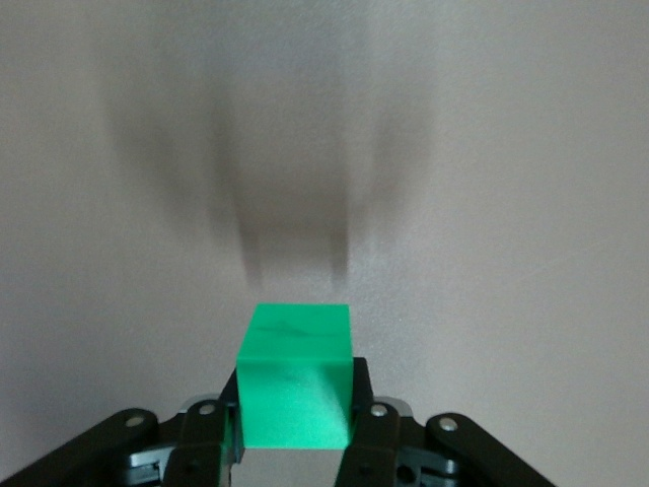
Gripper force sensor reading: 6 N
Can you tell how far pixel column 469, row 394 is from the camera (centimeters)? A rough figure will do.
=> about 22 cm
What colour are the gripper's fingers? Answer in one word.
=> Black
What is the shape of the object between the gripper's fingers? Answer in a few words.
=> A cube
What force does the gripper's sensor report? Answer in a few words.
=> 6 N
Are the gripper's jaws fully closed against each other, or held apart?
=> Held apart, partly open
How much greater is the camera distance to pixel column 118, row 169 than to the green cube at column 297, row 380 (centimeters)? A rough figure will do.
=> about 7 cm
